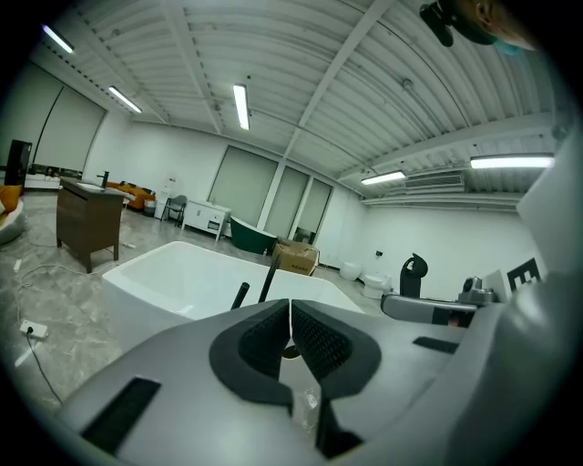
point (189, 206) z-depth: 113.1 in.
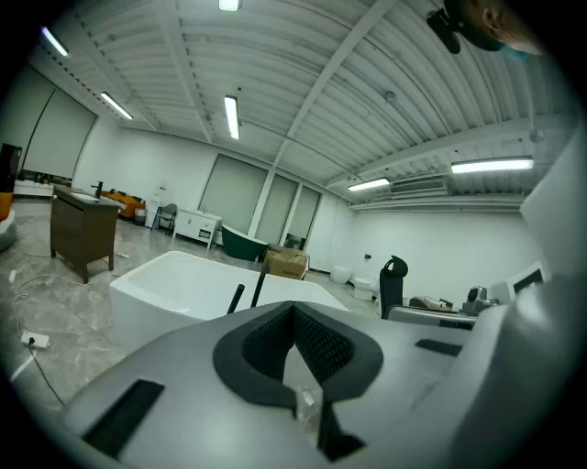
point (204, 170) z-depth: 129.0 in.
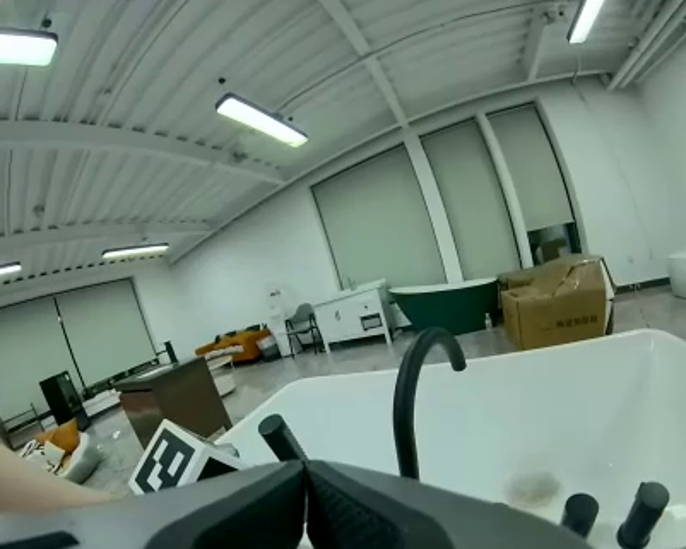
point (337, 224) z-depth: 159.1 in.
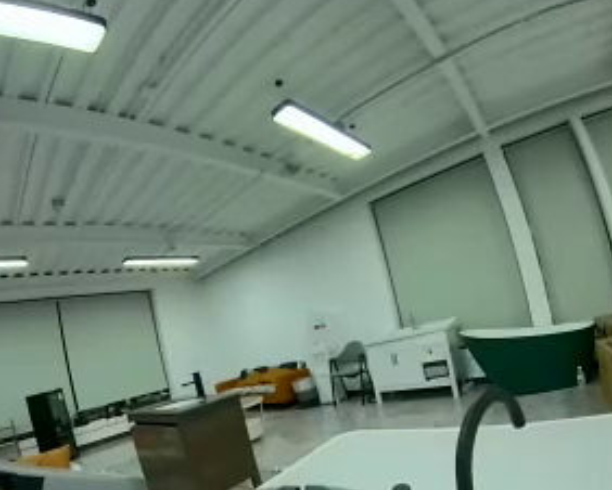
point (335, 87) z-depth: 107.3 in.
